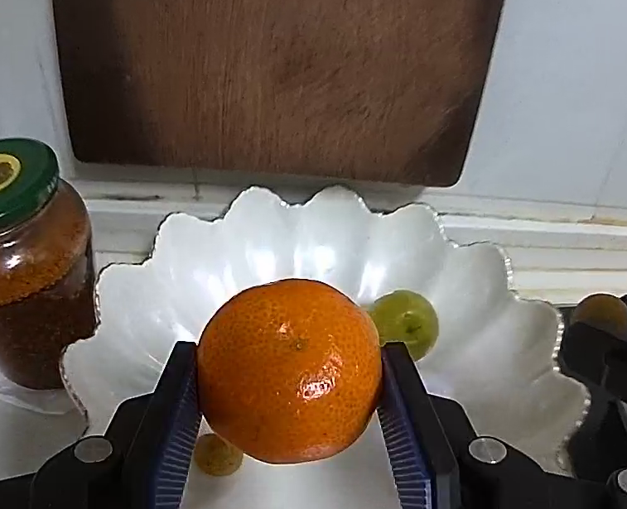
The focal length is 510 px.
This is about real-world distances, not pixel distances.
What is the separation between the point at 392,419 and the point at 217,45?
0.240 metres

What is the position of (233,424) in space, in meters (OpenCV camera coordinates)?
(-0.017, 0.036, 0.104)

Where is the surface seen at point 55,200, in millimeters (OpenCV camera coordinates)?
(-138, -28, 247)

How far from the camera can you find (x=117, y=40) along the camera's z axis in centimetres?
26.6

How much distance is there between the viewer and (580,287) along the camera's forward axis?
0.407 metres

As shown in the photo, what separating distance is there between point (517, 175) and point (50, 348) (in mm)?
352

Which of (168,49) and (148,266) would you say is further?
(148,266)

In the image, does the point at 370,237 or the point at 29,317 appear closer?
the point at 29,317

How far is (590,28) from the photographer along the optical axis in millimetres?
290

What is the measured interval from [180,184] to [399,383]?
1.010 feet

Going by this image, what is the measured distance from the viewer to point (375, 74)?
285 millimetres

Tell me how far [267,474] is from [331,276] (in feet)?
0.505

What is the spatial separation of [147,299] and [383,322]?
0.145 m

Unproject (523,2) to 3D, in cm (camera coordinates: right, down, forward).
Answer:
(13.8, -16.1, 28.1)

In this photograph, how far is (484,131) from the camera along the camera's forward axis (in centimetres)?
34.9

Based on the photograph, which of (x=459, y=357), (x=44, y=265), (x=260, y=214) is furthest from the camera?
(x=260, y=214)

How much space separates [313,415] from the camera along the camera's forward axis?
102 mm

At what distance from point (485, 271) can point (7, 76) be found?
1.202 ft

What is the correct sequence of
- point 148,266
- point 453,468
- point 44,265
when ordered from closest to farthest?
1. point 453,468
2. point 44,265
3. point 148,266

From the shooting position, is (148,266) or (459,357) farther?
(459,357)

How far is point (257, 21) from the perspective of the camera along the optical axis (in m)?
0.263

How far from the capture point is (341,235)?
1.212 ft

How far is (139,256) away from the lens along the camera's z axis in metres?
0.397
